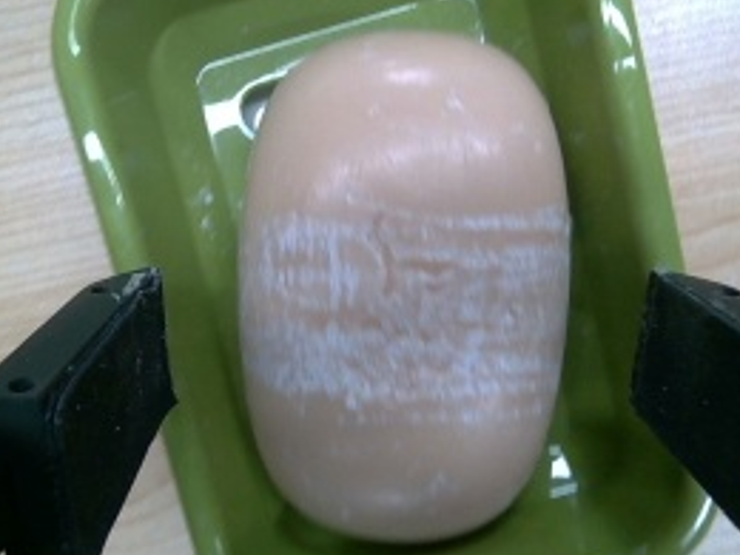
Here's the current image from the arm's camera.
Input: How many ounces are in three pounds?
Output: There are 48 ounces in three pounds.
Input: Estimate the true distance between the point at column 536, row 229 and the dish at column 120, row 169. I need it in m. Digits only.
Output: 0.073
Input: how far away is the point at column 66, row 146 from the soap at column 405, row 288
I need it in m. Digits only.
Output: 0.096
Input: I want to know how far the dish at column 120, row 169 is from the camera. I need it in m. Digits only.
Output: 0.110
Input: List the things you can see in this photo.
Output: A peach-coloured bar of soap, a green dish, a pale wood-grain surface and two black gripper fingers.
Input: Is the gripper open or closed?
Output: The gripper is open, with its two black fingers spread wide apart.
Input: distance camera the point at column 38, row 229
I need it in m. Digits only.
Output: 0.140
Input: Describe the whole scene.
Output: A rounded, peach-coloured bar of soap with a rough, whitish band across its middle lies in a shiny green dish. The dish rests on a pale surface with a wood grain. A black gripper finger reaches in from each side of the view.
